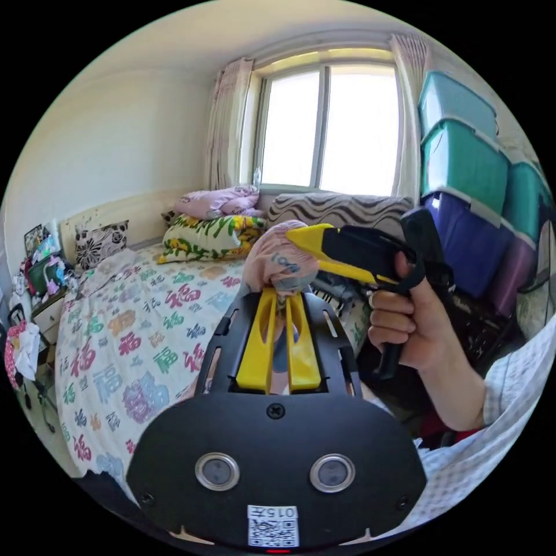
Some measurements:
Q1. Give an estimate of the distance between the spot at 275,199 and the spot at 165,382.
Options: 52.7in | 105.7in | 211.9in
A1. 52.7in

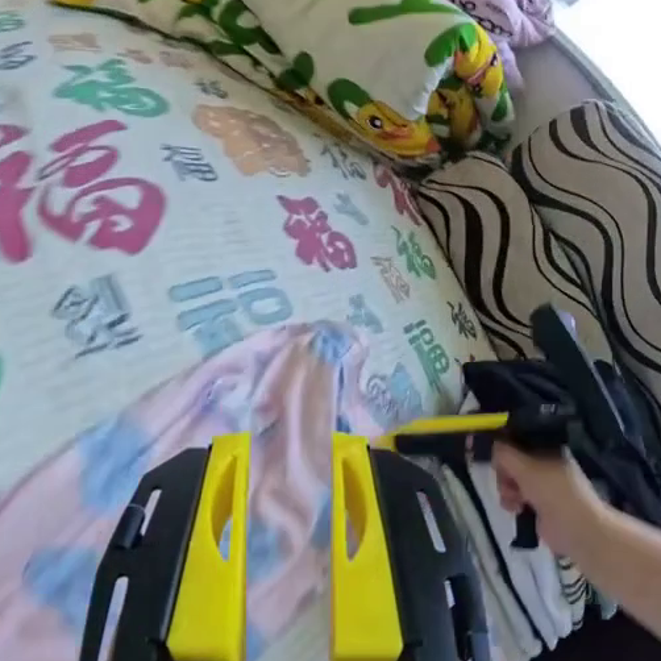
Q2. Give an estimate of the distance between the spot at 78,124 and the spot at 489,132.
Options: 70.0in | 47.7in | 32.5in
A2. 32.5in

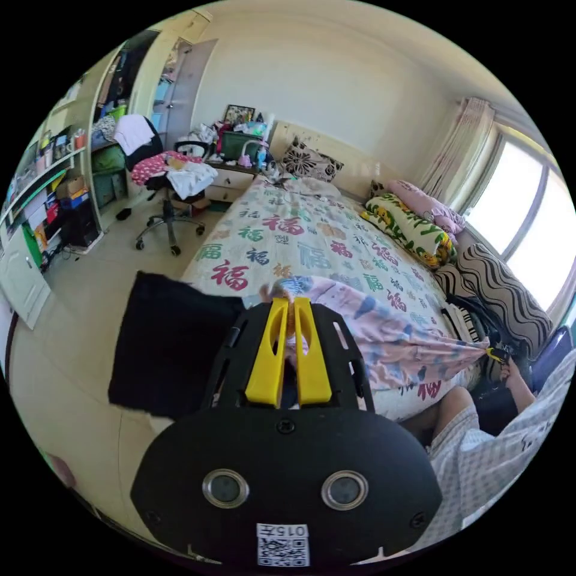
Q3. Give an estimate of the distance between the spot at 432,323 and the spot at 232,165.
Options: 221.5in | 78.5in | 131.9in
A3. 78.5in

